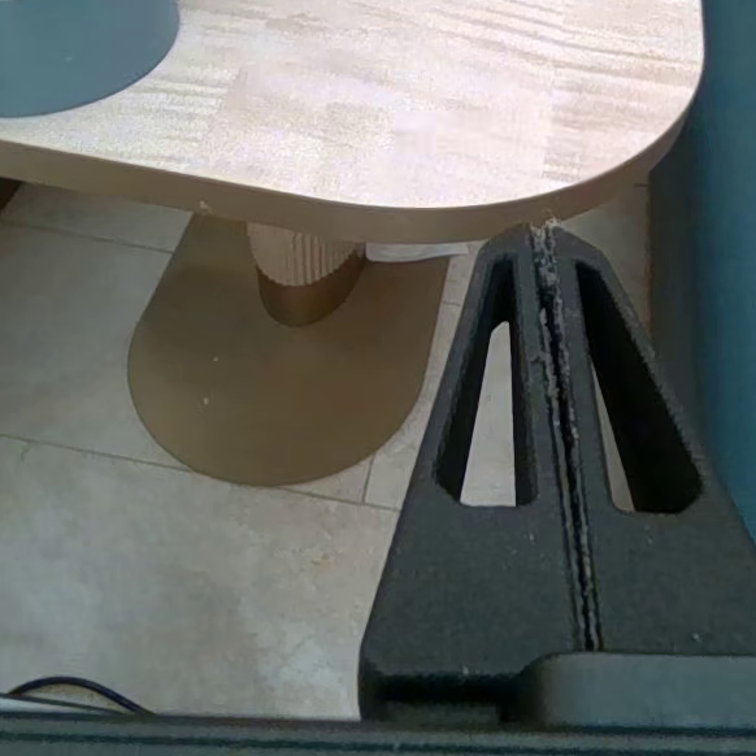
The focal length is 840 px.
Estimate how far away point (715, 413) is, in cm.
64.8
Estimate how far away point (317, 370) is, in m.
1.123
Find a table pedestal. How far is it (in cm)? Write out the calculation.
Position in the image: (269, 400)
Edges: (135, 333), (420, 384)
Size in the image = sqrt((420 - 135)^2 + (384 - 333)^2) = 290 px
Actual size ≈ 39.3 cm
Depth = focal length * actual size / size in the image = 840 * 39.3 / 290 = 113.8 cm
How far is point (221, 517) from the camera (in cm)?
98.7
